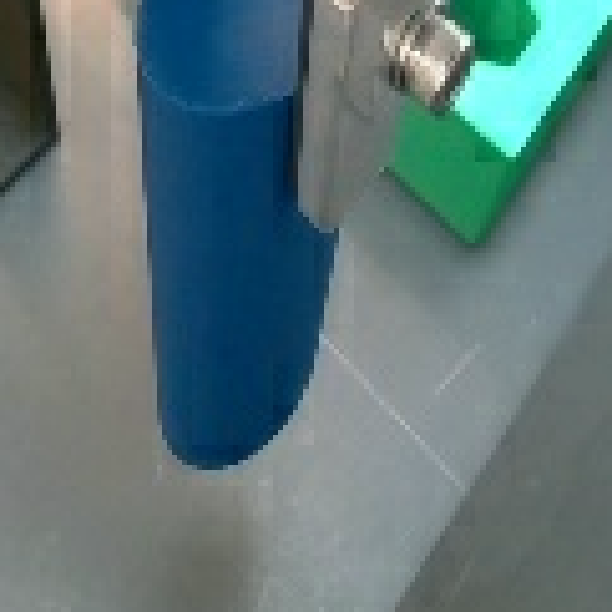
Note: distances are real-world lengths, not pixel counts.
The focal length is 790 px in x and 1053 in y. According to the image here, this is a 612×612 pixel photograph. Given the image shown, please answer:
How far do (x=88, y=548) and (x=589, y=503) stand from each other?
6.81 inches

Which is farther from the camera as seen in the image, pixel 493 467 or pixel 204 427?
pixel 493 467

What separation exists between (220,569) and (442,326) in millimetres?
122

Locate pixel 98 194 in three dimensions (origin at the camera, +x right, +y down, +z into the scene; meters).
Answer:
(-0.092, -0.037, 0.342)

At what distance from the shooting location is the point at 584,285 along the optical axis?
14.16 inches

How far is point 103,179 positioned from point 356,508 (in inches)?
6.01

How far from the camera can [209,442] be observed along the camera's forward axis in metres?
0.195

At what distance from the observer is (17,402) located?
30.1cm

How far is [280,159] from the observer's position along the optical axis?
132 mm

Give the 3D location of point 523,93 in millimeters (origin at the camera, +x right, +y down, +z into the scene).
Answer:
(88, -65, 329)

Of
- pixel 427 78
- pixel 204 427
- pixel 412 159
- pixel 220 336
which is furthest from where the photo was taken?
pixel 412 159

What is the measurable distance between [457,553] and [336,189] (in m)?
0.186

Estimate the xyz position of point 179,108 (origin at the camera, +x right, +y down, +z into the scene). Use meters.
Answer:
(-0.020, -0.024, 0.123)

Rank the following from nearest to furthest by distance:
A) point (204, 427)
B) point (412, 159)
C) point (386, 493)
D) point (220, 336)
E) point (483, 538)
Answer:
point (220, 336)
point (204, 427)
point (483, 538)
point (386, 493)
point (412, 159)

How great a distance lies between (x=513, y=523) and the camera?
28.4 centimetres

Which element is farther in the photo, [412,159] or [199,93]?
[412,159]

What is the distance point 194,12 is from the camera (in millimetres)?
131

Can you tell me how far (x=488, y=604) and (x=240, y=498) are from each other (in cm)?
9.2

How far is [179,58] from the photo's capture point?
12.7cm

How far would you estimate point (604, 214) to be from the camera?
376mm

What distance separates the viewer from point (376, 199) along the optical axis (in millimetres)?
362

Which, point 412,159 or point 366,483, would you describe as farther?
point 412,159
